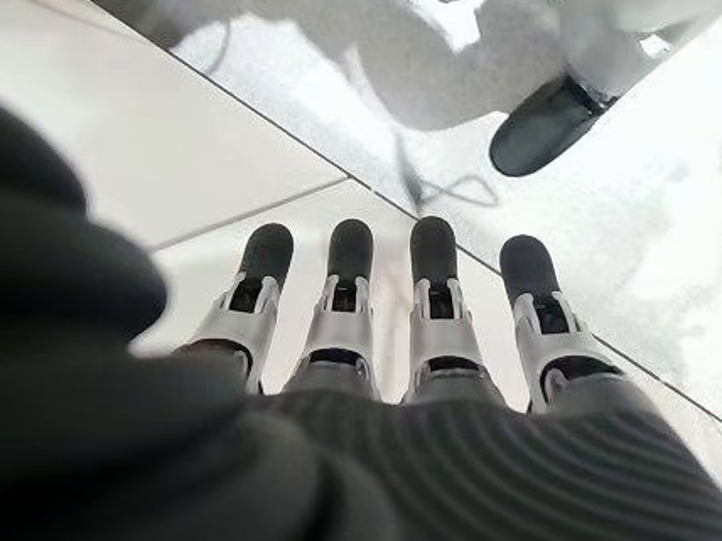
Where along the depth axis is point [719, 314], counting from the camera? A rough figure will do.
~54 cm
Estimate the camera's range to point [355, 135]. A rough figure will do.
~57 cm
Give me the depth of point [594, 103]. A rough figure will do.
~49 cm
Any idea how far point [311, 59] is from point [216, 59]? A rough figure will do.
~11 cm
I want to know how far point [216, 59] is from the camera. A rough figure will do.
~59 cm
